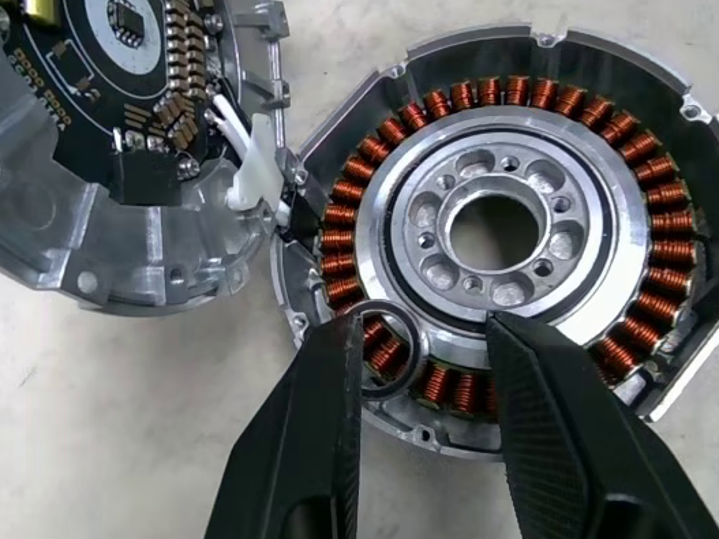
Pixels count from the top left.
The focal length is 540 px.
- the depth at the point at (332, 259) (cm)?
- 12.2 centimeters
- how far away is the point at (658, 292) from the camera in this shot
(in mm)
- 104 millimeters
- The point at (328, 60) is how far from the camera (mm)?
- 169 millimeters
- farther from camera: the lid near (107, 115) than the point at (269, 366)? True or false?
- False
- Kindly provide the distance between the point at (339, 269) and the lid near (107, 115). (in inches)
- 2.2 inches
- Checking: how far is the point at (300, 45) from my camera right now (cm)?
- 17.3 centimeters
